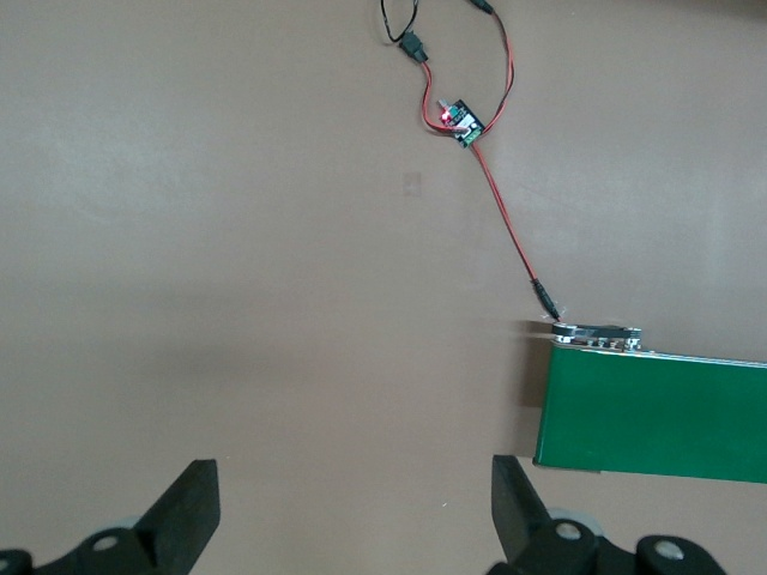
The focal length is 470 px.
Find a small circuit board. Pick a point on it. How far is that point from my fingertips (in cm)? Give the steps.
Where the fingertips would meet: at (358, 468), depth ≈ 16.4 cm
Small circuit board: at (457, 116), depth ≈ 57.0 cm
Ahead = object depth - fingertip depth = 57.0 - 16.4 = 40.6 cm
Right of the fingertips ≈ 9.6 cm
Down from the fingertips ≈ -27.9 cm
Straight-line distance = sqrt(ahead^2 + right^2 + down^2) = sqrt(40.6^2 + 9.6^2 + (-27.9)^2) = 50.2 cm
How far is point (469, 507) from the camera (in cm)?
64.6
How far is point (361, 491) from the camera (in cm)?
63.8
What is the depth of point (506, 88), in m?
0.574
